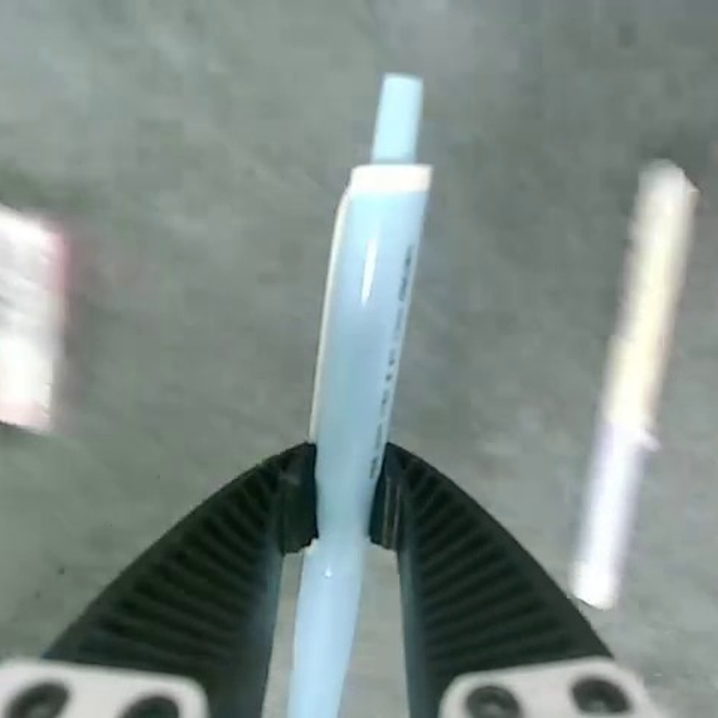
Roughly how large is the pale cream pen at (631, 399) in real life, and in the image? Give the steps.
Actual size: about 14.9 cm
Opposite edges: (596, 606), (672, 164)
Size in the image = sqrt((672 - 596)^2 + (606 - 164)^2) = 448 px
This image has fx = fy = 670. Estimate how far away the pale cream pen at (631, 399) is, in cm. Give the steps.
Distance from the camera = focal length * actual size / size in the image = 670 * 14.9 / 448 = 22.3 cm
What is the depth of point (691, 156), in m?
0.185
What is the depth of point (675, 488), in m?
0.222
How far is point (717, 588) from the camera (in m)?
0.237
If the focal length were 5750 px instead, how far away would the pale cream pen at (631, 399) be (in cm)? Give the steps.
Distance from the camera = focal length * actual size / size in the image = 5750 * 14.9 / 448 = 191.2 cm
